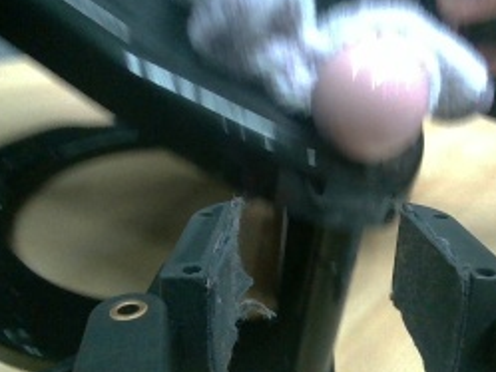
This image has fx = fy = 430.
Side to side, the width of the pink ball at pixel (371, 90) is about 3.0 centimetres.
Measured from the camera, the pink ball at pixel (371, 90) is 10.6 centimetres away.
